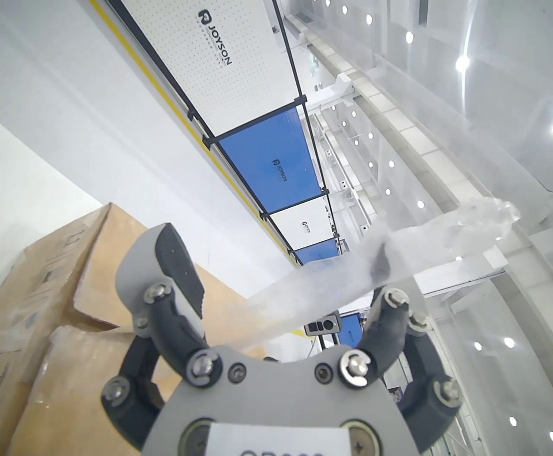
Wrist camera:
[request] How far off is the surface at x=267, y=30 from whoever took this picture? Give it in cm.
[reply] 157.4 cm
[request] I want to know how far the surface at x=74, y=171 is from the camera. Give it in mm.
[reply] 881 mm
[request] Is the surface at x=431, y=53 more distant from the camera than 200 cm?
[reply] Yes
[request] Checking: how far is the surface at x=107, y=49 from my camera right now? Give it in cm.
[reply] 124.1 cm
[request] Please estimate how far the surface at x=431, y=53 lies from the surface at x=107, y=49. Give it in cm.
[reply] 600.7 cm
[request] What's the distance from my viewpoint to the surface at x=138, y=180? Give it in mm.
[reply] 1228 mm
